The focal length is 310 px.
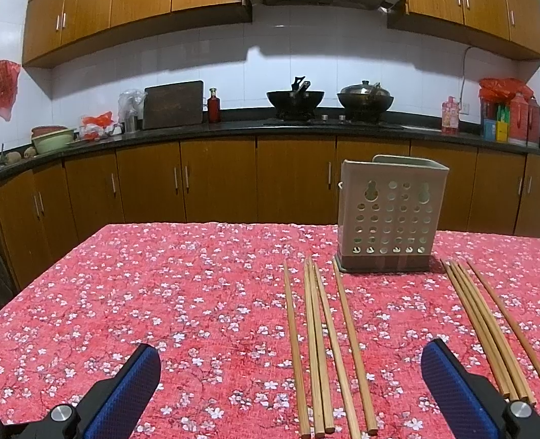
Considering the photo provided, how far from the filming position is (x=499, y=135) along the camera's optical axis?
5.414 feet

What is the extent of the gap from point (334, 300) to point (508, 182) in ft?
5.64

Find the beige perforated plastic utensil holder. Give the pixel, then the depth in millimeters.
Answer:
(389, 219), 365 millimeters

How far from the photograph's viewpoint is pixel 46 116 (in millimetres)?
1916

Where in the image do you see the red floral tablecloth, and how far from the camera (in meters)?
(191, 311), 0.316 meters

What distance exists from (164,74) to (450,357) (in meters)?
2.22

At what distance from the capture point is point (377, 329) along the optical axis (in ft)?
0.91

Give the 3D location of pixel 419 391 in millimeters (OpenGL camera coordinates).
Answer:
(117, -133, -199)

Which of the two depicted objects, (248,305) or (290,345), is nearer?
(290,345)

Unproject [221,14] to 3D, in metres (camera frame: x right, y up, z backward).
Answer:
(-0.303, 1.228, -1.566)

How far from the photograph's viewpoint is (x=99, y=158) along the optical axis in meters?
1.51

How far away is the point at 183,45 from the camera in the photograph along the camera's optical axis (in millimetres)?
1825

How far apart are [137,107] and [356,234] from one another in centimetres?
194.0

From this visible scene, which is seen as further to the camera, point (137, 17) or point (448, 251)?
point (137, 17)

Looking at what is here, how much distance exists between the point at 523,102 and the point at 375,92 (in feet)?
3.43

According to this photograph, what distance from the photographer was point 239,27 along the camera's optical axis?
1779mm

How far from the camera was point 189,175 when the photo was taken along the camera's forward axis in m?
1.52

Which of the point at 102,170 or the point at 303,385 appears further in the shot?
the point at 102,170

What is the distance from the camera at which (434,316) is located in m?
0.29
